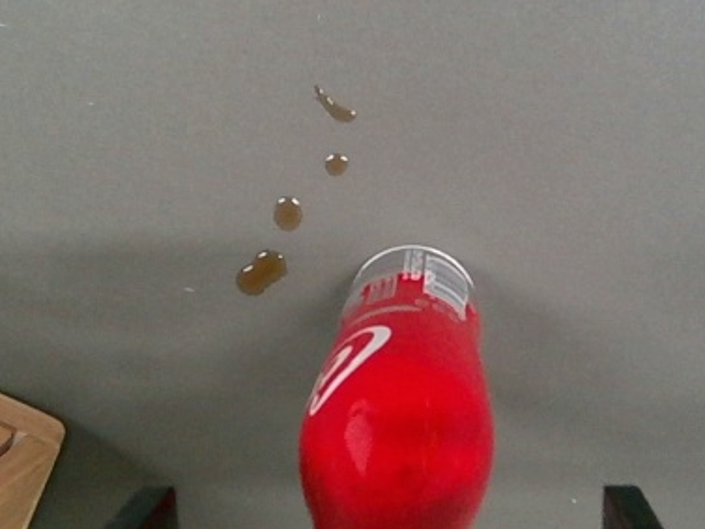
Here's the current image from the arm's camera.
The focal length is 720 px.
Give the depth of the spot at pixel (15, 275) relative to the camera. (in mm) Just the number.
307
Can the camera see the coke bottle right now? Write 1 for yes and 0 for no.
1
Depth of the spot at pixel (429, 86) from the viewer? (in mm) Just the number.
268
